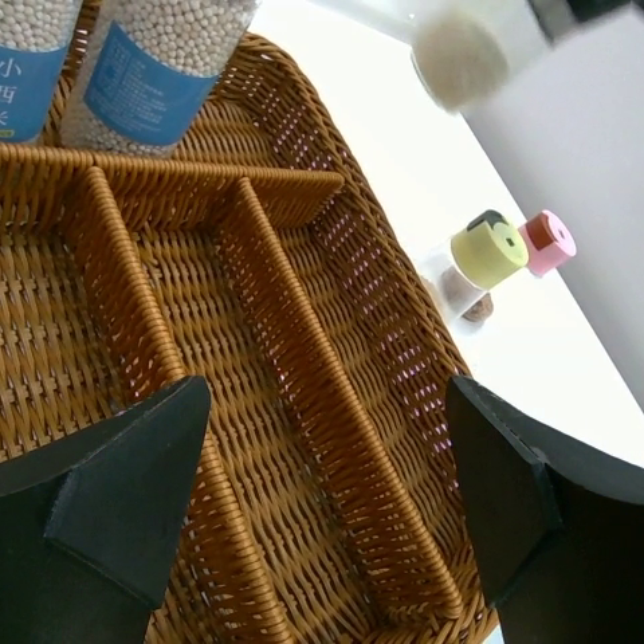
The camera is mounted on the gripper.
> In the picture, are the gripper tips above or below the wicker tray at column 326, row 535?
above
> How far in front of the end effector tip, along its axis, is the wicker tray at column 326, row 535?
approx. 1.0 centimeters
